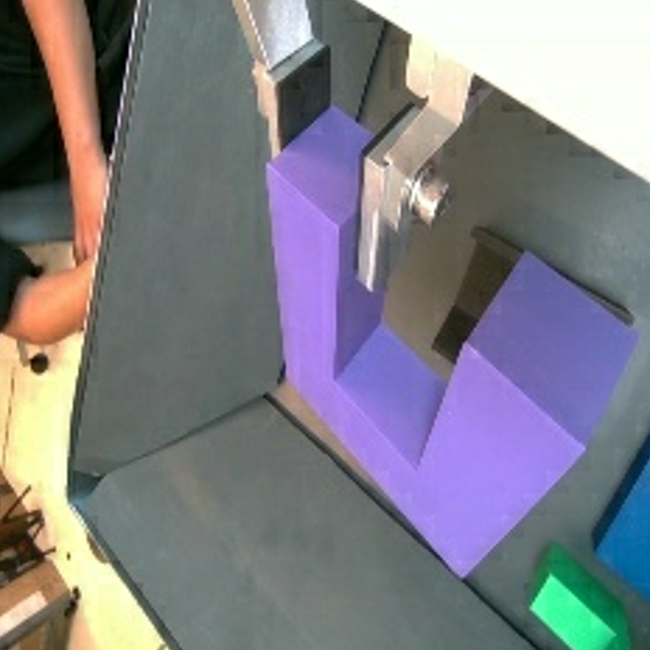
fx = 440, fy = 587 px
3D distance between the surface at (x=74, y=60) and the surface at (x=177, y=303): 393 mm
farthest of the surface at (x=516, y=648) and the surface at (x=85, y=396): The surface at (x=85, y=396)
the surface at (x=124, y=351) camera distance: 457 mm
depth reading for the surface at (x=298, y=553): 441 mm
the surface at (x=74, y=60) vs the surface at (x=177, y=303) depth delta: 174 mm
